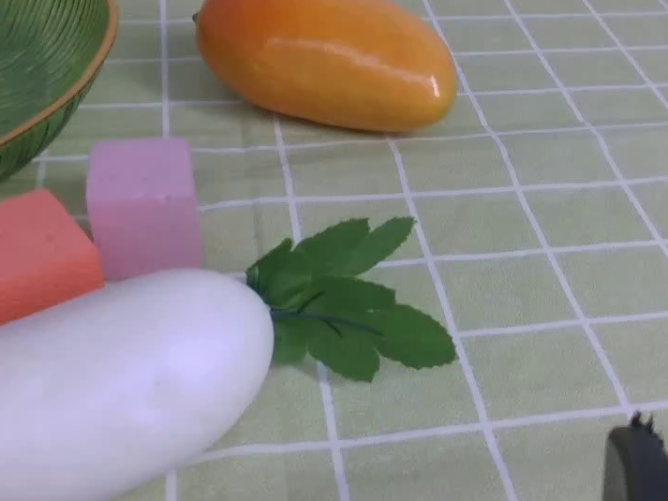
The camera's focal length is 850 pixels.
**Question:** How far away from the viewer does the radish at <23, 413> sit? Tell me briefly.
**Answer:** Its depth is about 20.5cm.

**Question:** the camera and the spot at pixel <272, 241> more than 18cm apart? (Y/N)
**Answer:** Y.

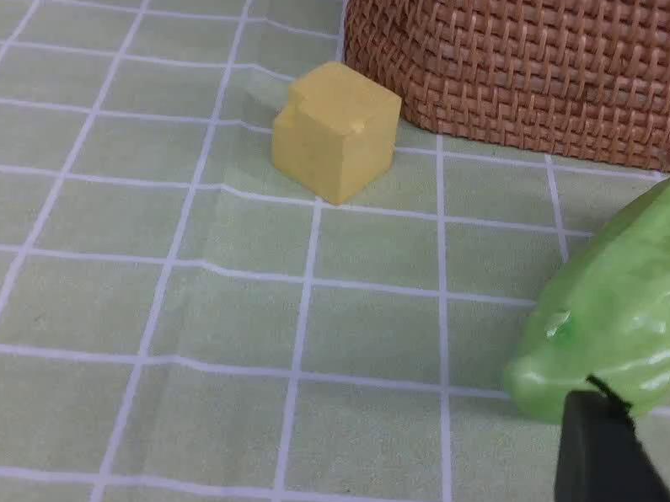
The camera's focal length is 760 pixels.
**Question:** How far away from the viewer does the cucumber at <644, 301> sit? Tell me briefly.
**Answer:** Its depth is about 21.4cm.

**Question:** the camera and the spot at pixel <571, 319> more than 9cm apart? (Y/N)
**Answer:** Y.

